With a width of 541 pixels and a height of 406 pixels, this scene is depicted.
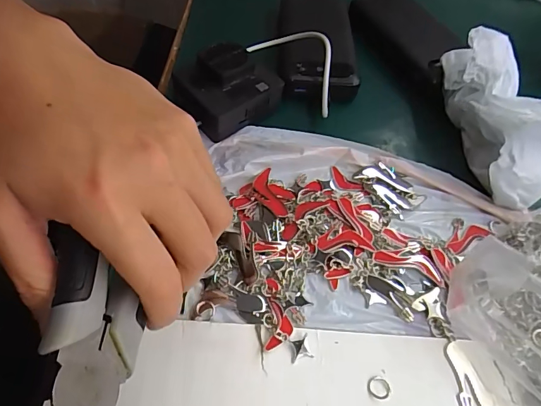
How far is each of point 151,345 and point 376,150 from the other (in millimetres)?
238

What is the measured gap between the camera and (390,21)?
454 millimetres

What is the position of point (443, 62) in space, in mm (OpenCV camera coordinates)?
(153, -127, 380)

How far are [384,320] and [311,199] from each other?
0.099m

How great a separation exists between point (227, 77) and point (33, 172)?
0.232 meters

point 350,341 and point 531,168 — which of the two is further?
point 531,168

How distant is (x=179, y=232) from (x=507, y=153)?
0.263 m

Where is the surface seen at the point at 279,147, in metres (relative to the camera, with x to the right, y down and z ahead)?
(0.006, -0.048, 0.346)

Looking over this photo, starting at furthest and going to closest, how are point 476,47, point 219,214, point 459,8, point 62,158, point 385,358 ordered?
point 459,8, point 476,47, point 385,358, point 219,214, point 62,158

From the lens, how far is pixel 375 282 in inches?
11.55

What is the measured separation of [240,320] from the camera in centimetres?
26.6

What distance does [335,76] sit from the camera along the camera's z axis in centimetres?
38.3

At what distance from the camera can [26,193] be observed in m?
0.136

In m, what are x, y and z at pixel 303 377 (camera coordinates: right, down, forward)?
(0.018, 0.104, 0.253)

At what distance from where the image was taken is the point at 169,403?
0.234 m

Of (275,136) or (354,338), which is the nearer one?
(354,338)

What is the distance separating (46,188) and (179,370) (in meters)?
0.153

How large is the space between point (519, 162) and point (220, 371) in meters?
0.256

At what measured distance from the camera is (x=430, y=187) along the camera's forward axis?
346 mm

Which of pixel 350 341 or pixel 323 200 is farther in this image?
pixel 323 200

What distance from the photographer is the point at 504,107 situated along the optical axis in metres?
0.321

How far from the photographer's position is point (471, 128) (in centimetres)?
37.4

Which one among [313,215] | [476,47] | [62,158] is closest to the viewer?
[62,158]
